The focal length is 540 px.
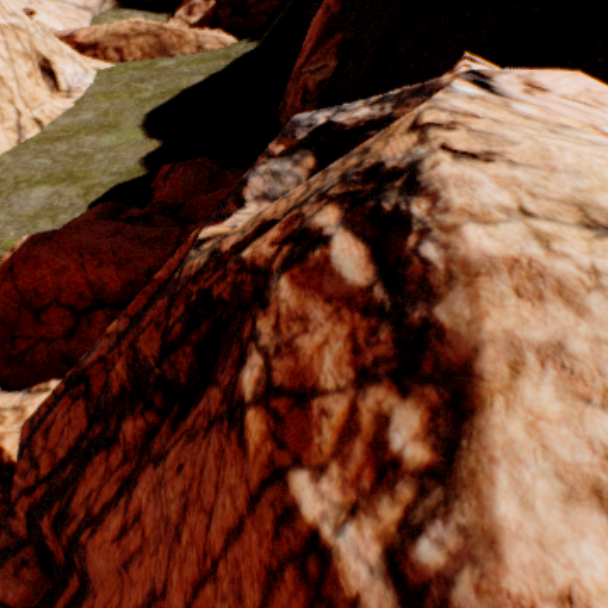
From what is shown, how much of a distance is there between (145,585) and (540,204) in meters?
2.29

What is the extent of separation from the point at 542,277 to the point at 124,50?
22592mm

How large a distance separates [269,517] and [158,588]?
89 centimetres

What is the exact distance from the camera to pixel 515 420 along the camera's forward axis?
1.68m

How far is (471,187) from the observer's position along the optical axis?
2.13 m

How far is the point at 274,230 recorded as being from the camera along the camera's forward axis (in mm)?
2677

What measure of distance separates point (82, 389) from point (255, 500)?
2.66m

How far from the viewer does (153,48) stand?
2032 cm

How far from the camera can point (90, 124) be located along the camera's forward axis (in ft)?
50.0

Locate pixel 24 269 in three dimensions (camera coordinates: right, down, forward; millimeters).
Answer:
(-4565, -571, 8366)

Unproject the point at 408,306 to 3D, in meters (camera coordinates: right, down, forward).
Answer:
(0.35, -0.01, 1.97)

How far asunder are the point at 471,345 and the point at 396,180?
84 centimetres

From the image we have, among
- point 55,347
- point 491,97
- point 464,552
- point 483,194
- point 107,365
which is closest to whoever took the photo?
point 464,552

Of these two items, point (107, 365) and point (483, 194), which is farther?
point (107, 365)

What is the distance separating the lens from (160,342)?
3.06 m

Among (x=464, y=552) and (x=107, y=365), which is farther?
(x=107, y=365)

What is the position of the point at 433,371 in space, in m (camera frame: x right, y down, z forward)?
(0.39, 0.19, 1.83)

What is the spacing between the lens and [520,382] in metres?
1.72

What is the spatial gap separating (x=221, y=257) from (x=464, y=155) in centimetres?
132

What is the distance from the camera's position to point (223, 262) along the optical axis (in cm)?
286

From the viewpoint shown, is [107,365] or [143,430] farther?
[107,365]

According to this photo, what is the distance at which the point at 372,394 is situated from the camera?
75.5 inches

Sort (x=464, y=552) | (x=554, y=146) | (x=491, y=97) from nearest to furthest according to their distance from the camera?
1. (x=464, y=552)
2. (x=554, y=146)
3. (x=491, y=97)
